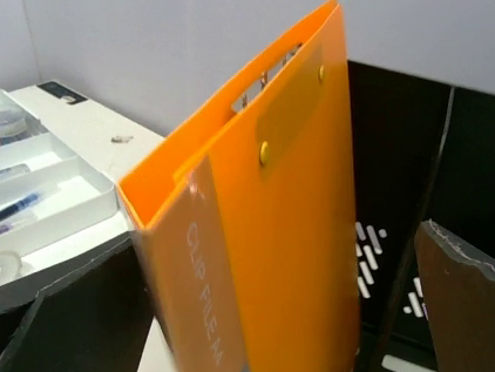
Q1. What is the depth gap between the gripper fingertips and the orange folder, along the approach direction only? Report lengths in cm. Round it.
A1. 2 centimetres

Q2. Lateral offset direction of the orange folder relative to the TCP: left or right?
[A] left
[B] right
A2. A

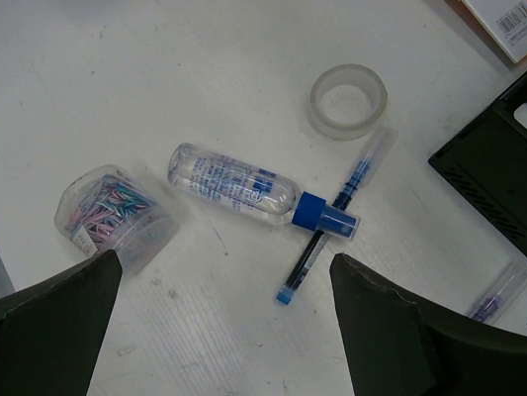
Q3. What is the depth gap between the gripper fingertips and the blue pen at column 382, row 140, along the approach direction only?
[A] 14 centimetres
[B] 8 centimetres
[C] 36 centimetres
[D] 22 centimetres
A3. A

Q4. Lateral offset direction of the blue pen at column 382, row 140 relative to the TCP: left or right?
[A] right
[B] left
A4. A

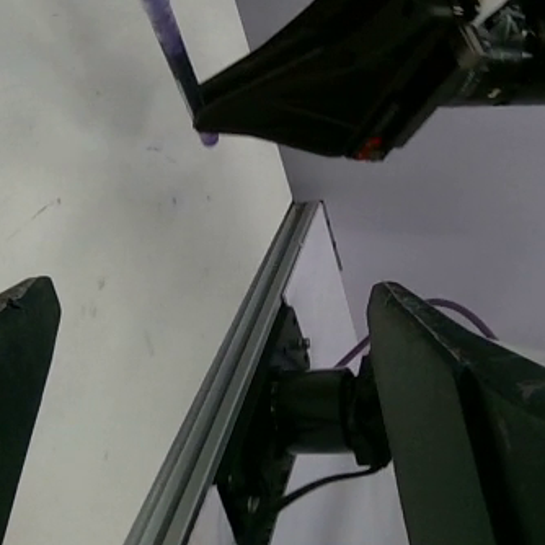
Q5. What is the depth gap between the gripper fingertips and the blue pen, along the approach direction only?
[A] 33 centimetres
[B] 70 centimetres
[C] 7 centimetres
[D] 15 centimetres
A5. D

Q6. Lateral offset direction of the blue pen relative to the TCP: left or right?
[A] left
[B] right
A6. A

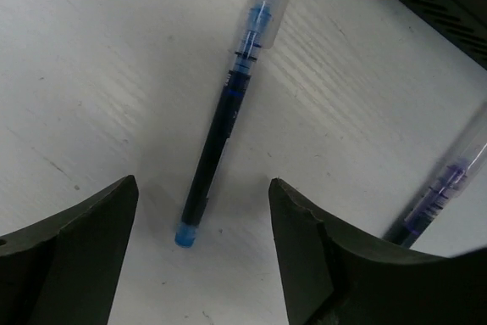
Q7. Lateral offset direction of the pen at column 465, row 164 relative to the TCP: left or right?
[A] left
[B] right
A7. B

